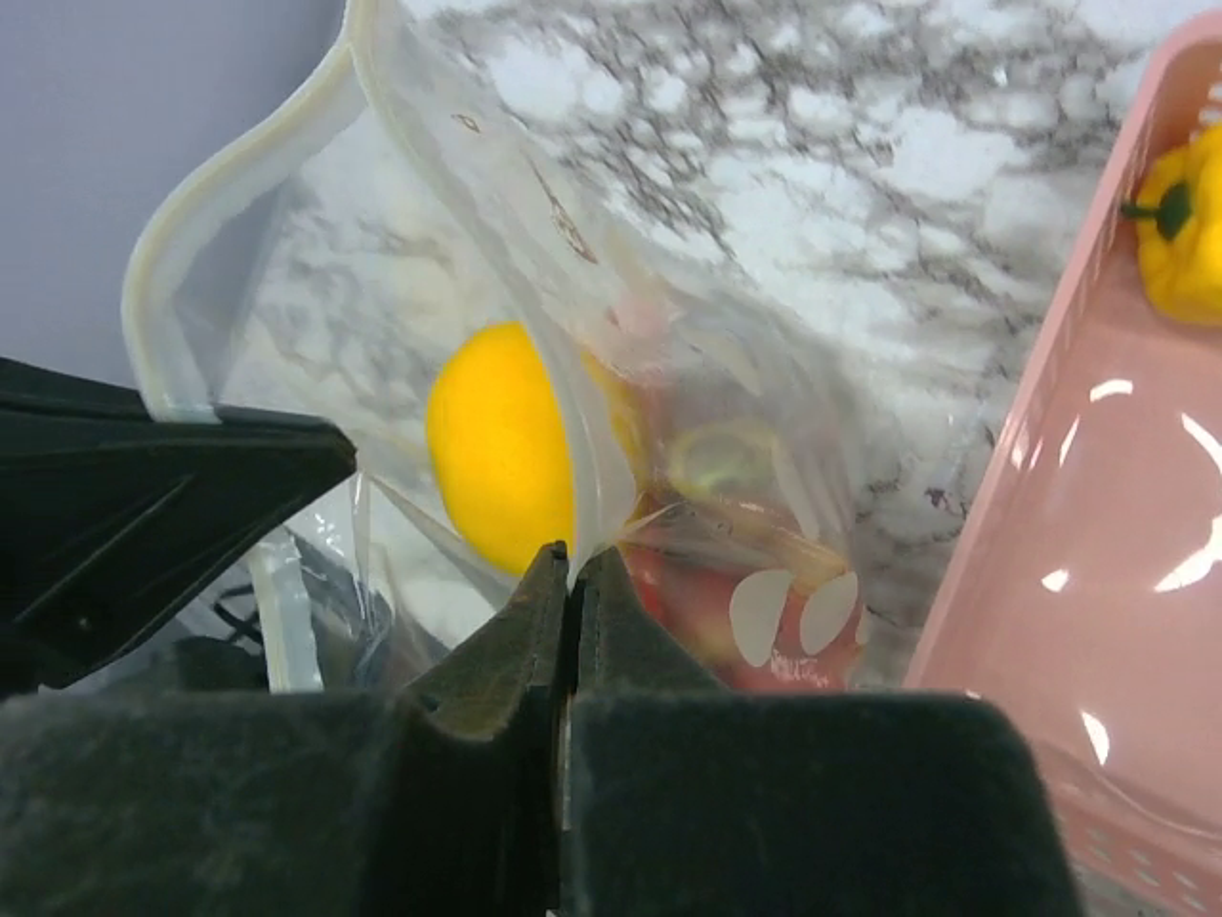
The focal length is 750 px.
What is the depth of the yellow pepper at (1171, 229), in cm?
27.4
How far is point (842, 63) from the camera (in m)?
0.38
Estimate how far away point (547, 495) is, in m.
0.20
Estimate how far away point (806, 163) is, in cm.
38.5
